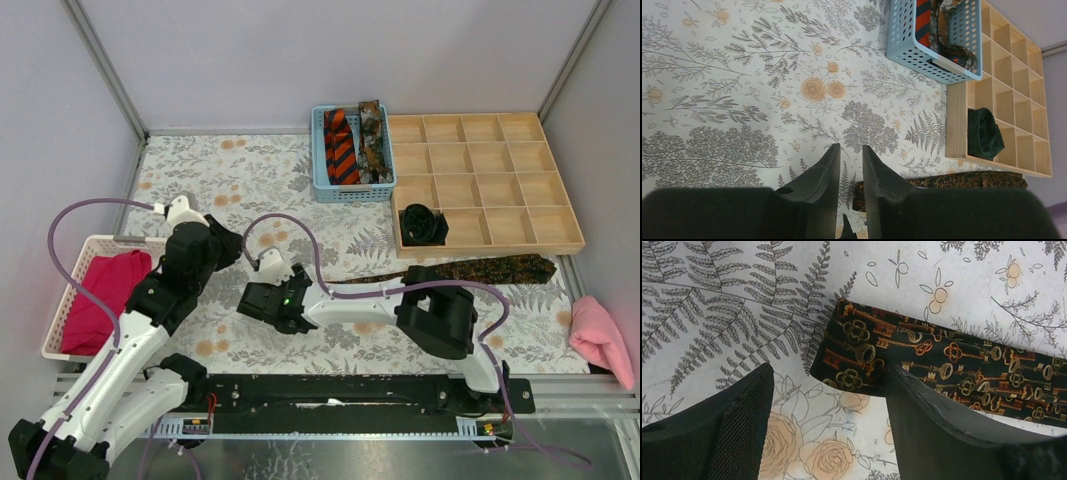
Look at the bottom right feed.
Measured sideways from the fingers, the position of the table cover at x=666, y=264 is 7.3 centimeters left.
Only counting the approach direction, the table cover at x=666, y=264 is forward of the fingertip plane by 3.2 centimeters.
